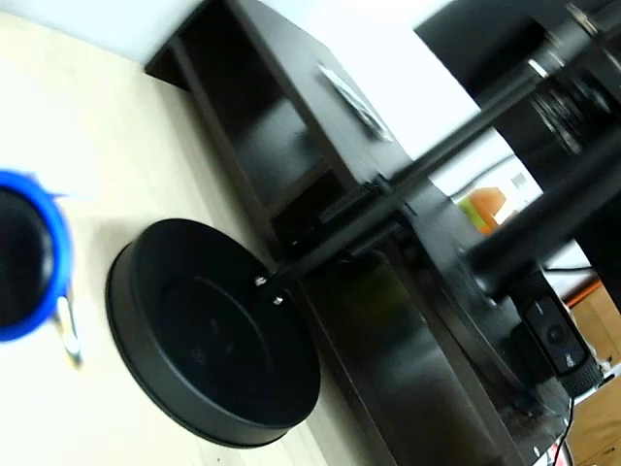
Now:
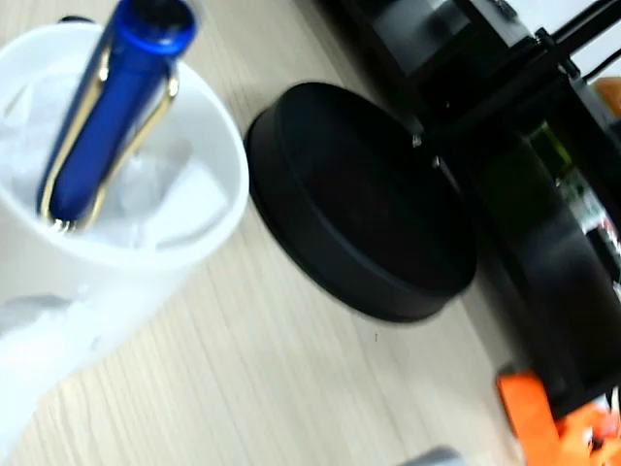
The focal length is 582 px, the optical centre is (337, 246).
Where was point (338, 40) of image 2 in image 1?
[210, 164]
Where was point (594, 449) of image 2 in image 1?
out of view
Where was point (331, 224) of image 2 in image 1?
[172, 363]
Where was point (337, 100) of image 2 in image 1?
[193, 236]
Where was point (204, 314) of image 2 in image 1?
[66, 435]
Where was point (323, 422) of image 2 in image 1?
out of view
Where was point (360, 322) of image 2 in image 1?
[202, 445]
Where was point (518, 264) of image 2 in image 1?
[357, 392]
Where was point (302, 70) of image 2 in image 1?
[168, 201]
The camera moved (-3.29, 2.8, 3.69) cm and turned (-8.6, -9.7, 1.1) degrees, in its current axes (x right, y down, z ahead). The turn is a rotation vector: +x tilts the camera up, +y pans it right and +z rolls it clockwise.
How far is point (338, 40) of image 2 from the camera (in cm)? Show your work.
Same point in image 1: (210, 164)
Lens distortion: too large to triangulate
Estimated depth: about 48.4 cm
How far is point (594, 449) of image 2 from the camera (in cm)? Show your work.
Same point in image 1: out of view, so can't triangulate
Estimated depth: about 32.7 cm
